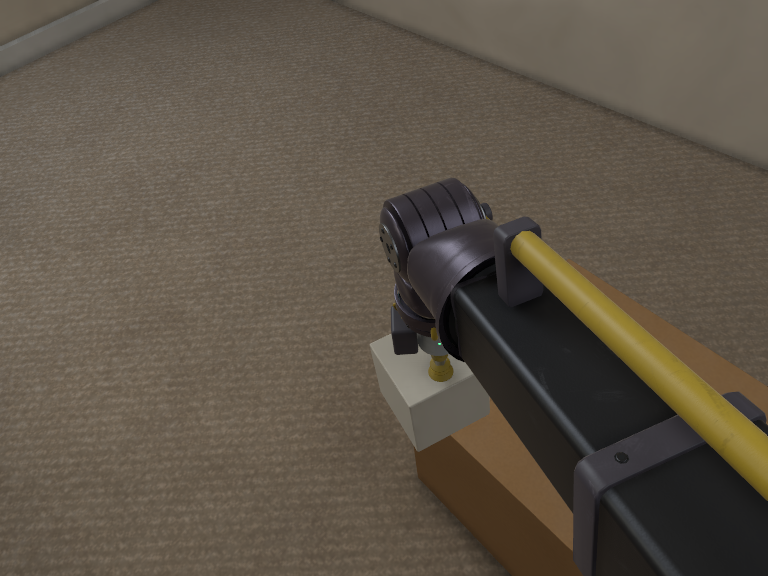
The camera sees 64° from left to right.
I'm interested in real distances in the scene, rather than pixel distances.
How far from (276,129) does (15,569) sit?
1.48 metres

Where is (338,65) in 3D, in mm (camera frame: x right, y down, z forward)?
(-175, -855, 2363)

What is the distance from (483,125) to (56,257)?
139.9 cm

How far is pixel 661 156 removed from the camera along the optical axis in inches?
73.19

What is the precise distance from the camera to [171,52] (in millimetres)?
2554

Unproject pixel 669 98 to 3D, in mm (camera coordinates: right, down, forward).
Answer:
(862, -572, 1857)

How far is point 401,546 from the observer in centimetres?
121.7

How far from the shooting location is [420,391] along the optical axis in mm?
592

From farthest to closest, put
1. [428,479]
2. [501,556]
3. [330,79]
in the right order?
[330,79] > [428,479] > [501,556]

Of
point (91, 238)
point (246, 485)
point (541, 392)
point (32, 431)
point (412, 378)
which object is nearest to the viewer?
point (541, 392)

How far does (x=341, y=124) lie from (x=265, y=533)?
1.38 metres

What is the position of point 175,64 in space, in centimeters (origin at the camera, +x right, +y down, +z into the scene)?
(-84.4, -90.5, 248.9)

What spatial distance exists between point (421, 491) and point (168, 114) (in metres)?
1.69

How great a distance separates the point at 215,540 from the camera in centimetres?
126.0

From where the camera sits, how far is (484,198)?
5.969 ft

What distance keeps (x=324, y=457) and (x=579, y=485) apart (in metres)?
1.17

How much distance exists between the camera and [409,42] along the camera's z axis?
95.23 inches

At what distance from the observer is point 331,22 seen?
258.2 centimetres

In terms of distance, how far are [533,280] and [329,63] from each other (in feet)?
7.37

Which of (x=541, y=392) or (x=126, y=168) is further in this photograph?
(x=126, y=168)

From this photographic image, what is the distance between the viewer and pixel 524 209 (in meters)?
1.77

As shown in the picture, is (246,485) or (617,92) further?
(617,92)

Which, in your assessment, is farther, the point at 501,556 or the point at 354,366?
the point at 354,366
